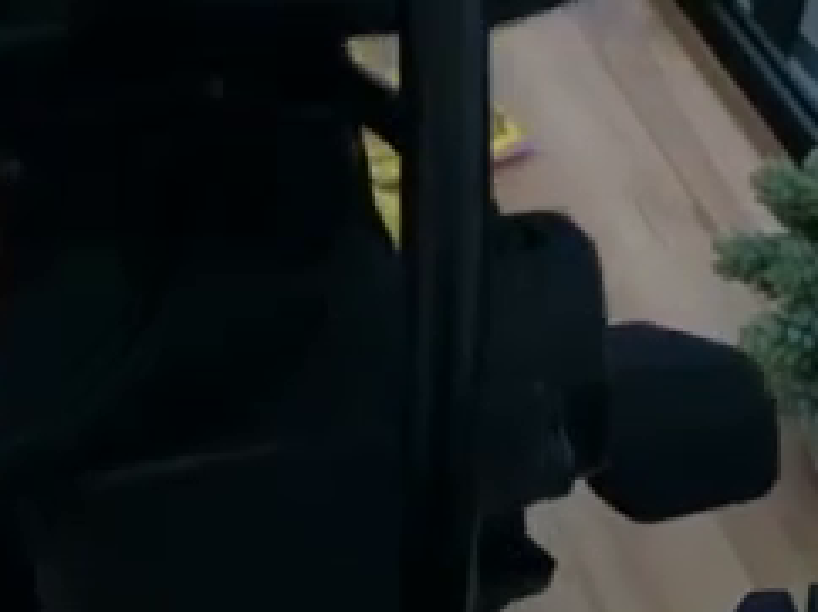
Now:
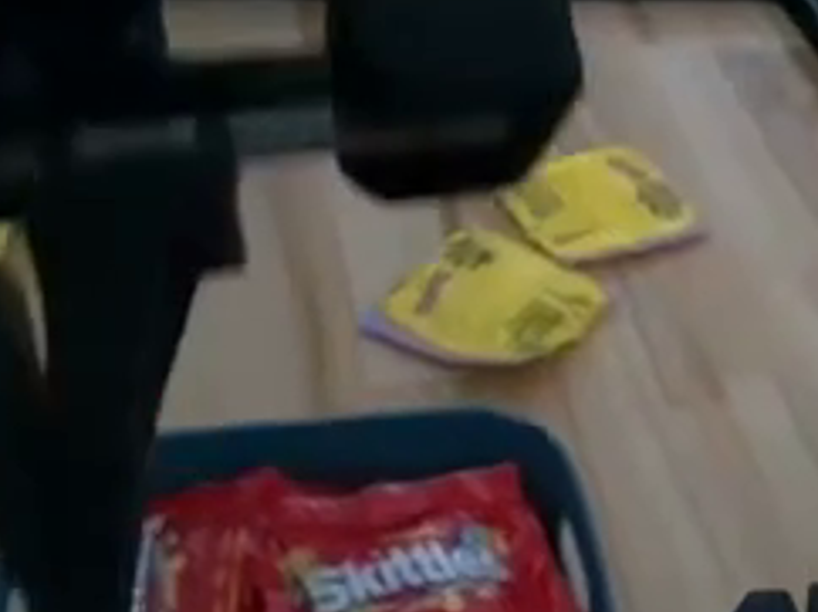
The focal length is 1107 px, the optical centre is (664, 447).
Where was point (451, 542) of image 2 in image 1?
hidden
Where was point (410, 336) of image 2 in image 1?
hidden
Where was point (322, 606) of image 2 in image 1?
hidden
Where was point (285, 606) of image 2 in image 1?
hidden
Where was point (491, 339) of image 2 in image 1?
hidden
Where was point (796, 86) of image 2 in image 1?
out of view
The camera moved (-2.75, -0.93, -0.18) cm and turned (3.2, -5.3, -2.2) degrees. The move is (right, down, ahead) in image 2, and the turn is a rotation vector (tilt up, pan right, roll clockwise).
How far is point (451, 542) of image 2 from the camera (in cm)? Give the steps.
In image 1: hidden, so can't triangulate
Depth: about 30.6 cm
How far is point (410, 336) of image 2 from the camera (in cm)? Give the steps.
In image 1: hidden, so can't triangulate
Depth: about 43.4 cm
